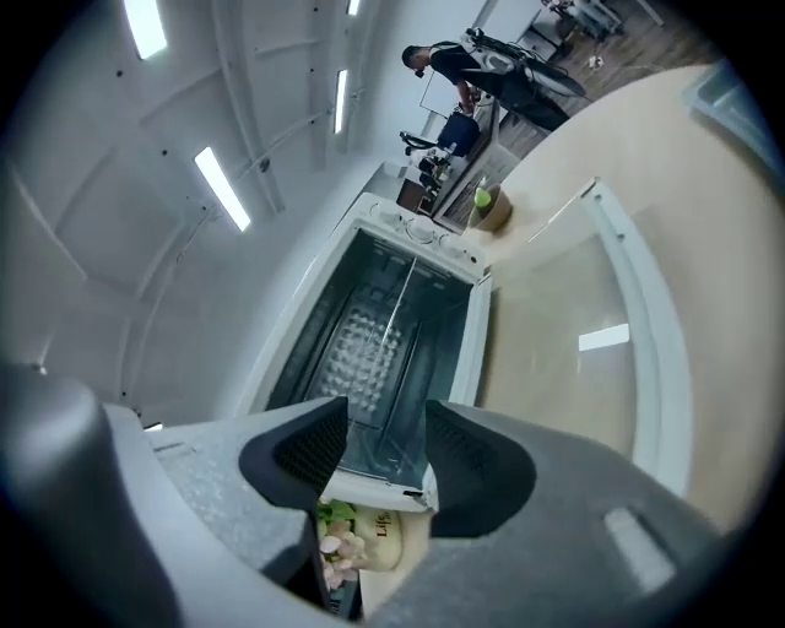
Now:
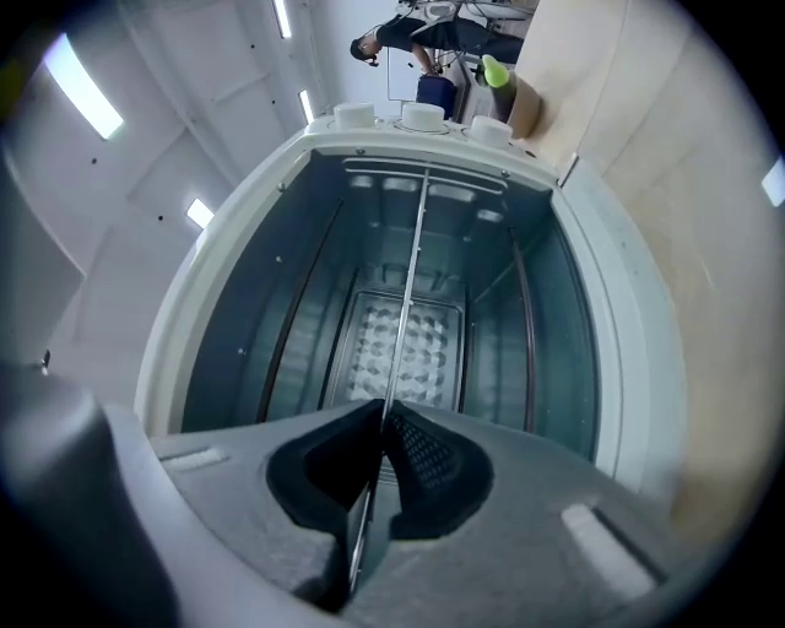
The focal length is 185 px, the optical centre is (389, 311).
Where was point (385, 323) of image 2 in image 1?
[364, 322]
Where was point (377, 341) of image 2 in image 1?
[356, 333]
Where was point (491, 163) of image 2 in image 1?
[445, 266]
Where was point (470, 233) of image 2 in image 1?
[427, 288]
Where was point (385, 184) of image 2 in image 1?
[391, 257]
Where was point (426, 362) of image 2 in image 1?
[384, 353]
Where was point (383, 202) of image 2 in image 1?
[386, 263]
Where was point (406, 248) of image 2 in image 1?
[391, 284]
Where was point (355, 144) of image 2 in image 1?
[382, 235]
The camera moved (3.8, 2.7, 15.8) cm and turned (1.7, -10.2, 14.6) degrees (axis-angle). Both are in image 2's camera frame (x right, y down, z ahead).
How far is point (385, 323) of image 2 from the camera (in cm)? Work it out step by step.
In image 1: (364, 322)
Lens distortion: small
With the camera's turn undone = (364, 322) rotated by (-1.7, 10.2, -14.6) degrees = (401, 329)
Disparity in x = 401 - 385 = 16 px
Pixels from centre = 401 - 389 = 12 px
Depth = (focal length × move right - pixels from centre × move ahead) / disparity = (185 × 3.8 - 12 × 15.8) / 16 = (703 - 189.6) / 16 = 513.4 / 16 = 32.1 cm
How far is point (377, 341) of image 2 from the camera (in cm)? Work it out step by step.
In image 1: (356, 333)
Lens distortion: small
With the camera's turn undone = (356, 333) rotated by (-1.7, 10.2, -14.6) degrees = (396, 342)
Disparity in x = 396 - 377 = 19 px
Pixels from centre = 396 - 389 = 7 px
Depth = (focal length × move right - pixels from centre × move ahead) / disparity = (185 × 3.8 - 7 × 15.8) / 19 = (703 - 110.6) / 19 = 592.4 / 19 = 31.2 cm
